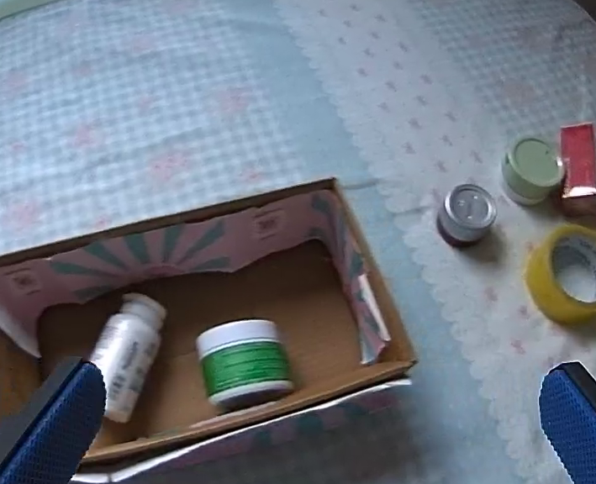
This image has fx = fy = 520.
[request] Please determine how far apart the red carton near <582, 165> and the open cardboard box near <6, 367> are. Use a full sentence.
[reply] The distance separating the red carton near <582, 165> and the open cardboard box near <6, 367> is roughly 59.7 cm.
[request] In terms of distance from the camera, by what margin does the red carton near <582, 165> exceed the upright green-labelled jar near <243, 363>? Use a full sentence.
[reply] Measured from the camera, the red carton near <582, 165> sits behind the upright green-labelled jar near <243, 363> by 12.2 cm.
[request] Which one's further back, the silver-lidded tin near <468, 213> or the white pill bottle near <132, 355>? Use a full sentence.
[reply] Of the silver-lidded tin near <468, 213> and the white pill bottle near <132, 355>, the more remote from the camera is the silver-lidded tin.
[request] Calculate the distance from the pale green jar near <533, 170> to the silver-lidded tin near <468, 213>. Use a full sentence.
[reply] In the real scene, the pale green jar near <533, 170> and the silver-lidded tin near <468, 213> are separated by 10.1 cm, point to point.
